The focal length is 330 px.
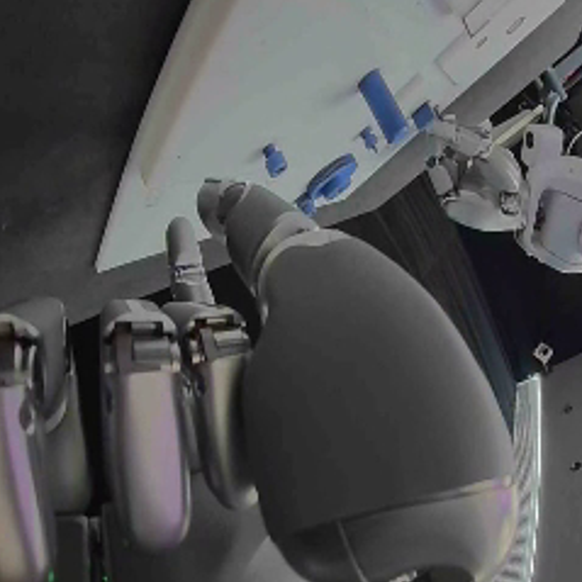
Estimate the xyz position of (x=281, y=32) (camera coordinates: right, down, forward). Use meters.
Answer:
(-0.003, -0.082, 0.114)

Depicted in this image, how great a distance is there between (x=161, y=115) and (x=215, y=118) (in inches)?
0.96

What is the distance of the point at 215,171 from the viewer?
0.177 metres

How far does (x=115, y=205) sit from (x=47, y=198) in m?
0.043

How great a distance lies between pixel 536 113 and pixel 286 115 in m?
1.822

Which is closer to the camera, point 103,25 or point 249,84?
point 103,25

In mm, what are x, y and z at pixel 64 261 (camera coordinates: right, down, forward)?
(-157, -15, 194)

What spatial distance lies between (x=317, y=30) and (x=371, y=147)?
0.617ft

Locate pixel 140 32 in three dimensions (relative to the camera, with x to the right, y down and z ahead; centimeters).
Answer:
(-5.6, -7.7, 9.9)

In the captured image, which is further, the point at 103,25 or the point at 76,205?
the point at 76,205

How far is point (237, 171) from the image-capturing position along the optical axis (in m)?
0.194

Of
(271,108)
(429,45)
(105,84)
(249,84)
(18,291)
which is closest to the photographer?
(105,84)

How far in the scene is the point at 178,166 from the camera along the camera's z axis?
152mm

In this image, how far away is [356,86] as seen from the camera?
18.6cm

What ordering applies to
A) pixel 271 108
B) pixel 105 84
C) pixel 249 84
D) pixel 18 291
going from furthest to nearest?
pixel 18 291 → pixel 271 108 → pixel 249 84 → pixel 105 84

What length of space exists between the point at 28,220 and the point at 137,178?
6.4cm

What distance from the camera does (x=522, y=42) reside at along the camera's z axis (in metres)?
0.325

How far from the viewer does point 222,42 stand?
0.331 ft

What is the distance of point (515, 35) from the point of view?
25.6cm

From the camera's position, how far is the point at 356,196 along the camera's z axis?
1.837 ft

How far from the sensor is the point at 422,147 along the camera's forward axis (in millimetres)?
529

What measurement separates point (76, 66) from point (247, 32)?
6.5cm
